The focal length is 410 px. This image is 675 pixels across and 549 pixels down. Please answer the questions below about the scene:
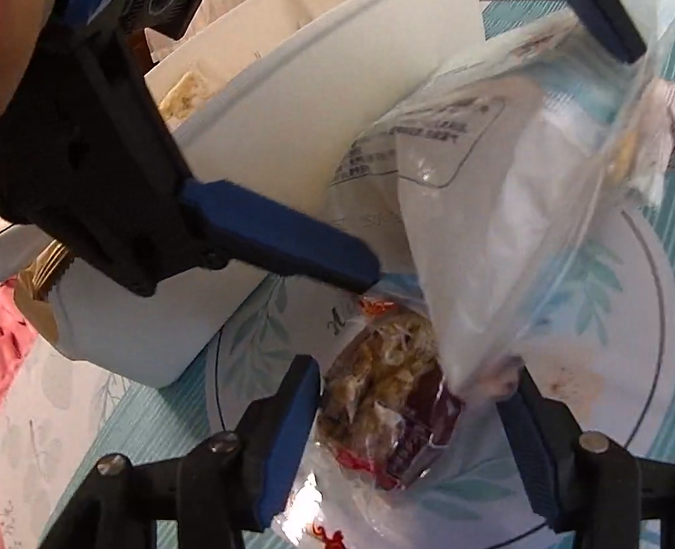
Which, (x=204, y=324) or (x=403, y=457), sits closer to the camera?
(x=403, y=457)

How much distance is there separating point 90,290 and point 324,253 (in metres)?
0.10

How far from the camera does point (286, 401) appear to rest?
0.316 ft

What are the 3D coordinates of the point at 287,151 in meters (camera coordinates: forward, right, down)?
(0.167, -0.022, -0.052)

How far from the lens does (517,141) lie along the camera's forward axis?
6.5 cm

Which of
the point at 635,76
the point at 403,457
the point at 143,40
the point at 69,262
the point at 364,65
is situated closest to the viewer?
the point at 635,76

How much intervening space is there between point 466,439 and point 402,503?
29mm

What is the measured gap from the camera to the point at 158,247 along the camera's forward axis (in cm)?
9.6

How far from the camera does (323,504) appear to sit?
4.87 inches

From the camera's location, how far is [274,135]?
15.8cm

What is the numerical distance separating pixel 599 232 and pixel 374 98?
120 mm

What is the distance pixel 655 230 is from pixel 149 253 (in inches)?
6.74

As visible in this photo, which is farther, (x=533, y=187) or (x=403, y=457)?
(x=403, y=457)

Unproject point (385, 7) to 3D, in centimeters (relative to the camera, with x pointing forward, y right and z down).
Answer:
(15.8, 1.8, -12.4)

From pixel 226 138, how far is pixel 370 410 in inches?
4.33

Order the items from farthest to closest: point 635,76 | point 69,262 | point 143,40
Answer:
point 143,40
point 69,262
point 635,76

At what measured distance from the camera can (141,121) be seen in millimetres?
75

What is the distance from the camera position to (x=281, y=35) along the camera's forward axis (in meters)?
0.35

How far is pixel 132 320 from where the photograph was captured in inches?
5.98

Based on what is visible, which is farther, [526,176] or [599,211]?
[599,211]

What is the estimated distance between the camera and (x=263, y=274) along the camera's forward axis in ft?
0.63

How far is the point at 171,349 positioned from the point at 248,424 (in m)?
0.10

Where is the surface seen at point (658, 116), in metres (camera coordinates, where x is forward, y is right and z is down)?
(0.106, 0.117, -0.060)
